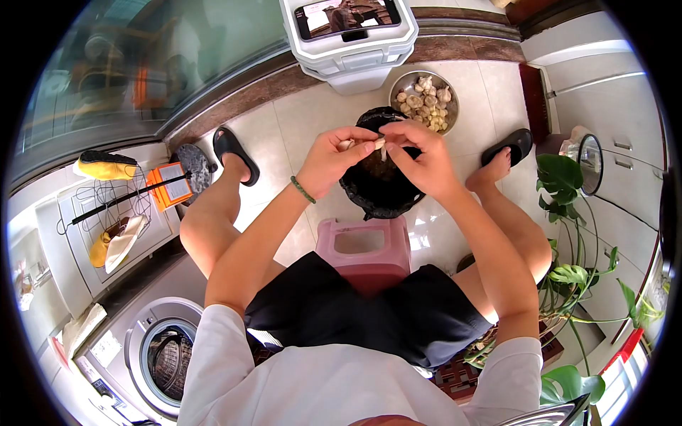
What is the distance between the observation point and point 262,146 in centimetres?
75.5

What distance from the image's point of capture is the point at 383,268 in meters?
0.550

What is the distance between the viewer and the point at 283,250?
2.854 ft

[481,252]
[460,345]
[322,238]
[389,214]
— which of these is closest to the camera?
[481,252]

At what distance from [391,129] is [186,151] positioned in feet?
2.937

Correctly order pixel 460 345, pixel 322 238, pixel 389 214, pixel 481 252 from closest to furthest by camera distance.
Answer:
1. pixel 481 252
2. pixel 460 345
3. pixel 389 214
4. pixel 322 238

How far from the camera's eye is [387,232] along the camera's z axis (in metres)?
0.688

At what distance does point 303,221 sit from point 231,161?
362mm

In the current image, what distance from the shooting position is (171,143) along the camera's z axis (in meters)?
0.771

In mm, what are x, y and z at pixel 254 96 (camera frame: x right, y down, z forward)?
(-336, -470, 675)

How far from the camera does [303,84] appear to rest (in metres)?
0.643

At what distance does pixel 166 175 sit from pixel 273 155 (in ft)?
1.597

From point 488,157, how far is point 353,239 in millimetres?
596

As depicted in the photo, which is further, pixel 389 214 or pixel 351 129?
pixel 389 214

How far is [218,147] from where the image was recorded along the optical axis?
28.22 inches

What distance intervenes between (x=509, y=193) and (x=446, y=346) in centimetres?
69.4

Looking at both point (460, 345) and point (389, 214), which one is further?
point (389, 214)

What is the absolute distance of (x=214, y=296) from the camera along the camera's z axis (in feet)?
0.987

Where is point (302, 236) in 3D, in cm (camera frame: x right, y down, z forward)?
(-15.9, 6.1, 84.9)

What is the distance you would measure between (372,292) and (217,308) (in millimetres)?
328

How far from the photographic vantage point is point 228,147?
70.3 cm

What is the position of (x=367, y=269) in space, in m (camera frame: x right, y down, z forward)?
(0.062, 0.123, 0.546)
